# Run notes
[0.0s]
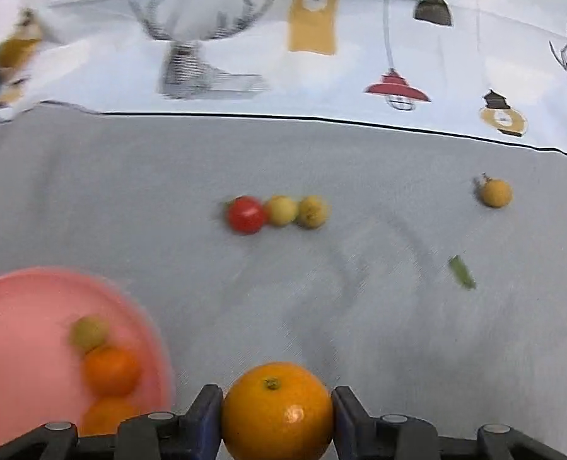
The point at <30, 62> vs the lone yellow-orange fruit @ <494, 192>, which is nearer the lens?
The lone yellow-orange fruit @ <494, 192>.

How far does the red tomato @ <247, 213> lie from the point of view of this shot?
37.7 centimeters.

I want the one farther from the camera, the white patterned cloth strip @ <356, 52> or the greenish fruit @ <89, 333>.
The white patterned cloth strip.

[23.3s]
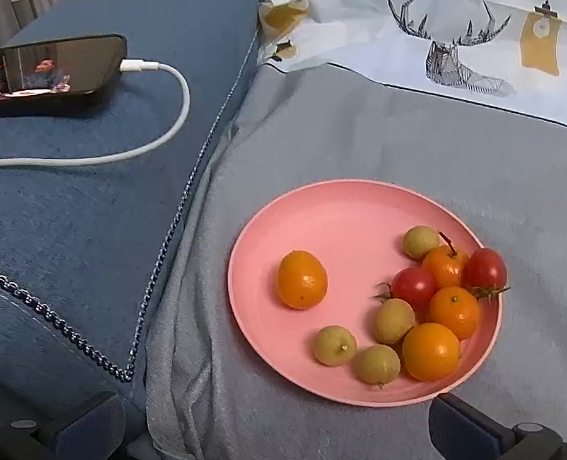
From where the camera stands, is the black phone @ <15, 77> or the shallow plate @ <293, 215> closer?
The black phone.

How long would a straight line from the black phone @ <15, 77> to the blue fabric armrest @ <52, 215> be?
10.8 centimeters.

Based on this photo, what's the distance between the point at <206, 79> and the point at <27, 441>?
36.2 centimeters.

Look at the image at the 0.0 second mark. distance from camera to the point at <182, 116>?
47.2 centimeters.

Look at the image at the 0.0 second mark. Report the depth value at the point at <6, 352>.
28.3 centimeters.

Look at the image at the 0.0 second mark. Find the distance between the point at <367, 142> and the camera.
47.2 centimeters.

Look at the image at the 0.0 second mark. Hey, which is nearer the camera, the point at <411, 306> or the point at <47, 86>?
The point at <411, 306>.

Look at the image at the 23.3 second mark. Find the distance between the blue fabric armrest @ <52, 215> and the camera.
21.5 centimeters.

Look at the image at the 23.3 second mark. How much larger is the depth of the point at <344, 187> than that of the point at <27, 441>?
31.2 centimeters.

